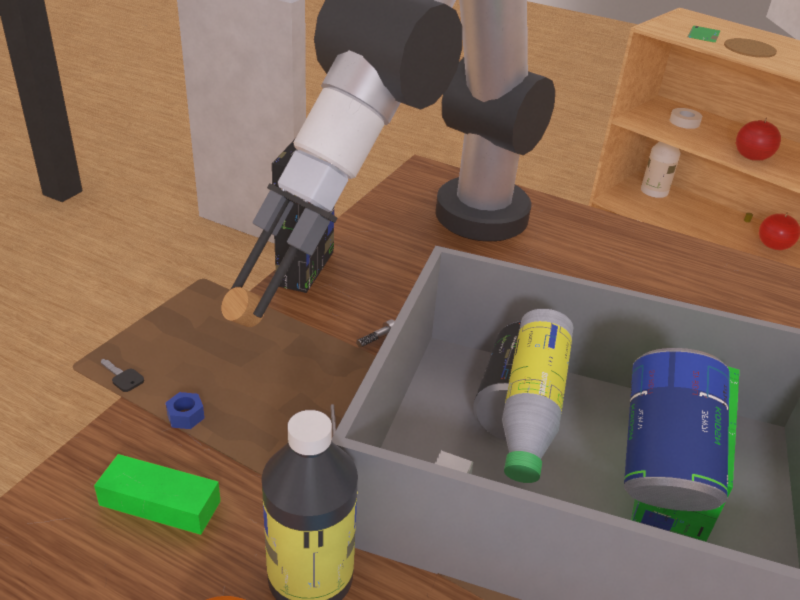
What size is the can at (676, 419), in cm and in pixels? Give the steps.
Real span ≈ 12.4 cm
Opposite edges: (675, 509), (678, 348)
Span in the image = √((678 − 675)² + (509 − 348)²) = 161 px
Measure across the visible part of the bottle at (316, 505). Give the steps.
Real span ≈ 6.6 cm
Opposite edges: (263, 505), (356, 505)
Span in the image = 356 − 263 = 93 px
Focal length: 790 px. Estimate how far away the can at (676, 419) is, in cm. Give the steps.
Depth = focal length × real span ÷ span in the image = 790 × 12.4 ÷ 161 = 60.8 cm
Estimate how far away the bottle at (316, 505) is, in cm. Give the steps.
Depth = focal length × real span ÷ span in the image = 790 × 6.6 ÷ 93 = 56.1 cm
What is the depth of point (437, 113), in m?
3.54
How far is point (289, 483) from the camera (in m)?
0.55
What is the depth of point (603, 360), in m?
0.84
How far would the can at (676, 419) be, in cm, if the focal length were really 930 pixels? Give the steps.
Depth = focal length × real span ÷ span in the image = 930 × 12.4 ÷ 161 = 71.6 cm
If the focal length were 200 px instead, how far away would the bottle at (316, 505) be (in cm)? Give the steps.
Depth = focal length × real span ÷ span in the image = 200 × 6.6 ÷ 93 = 14.2 cm
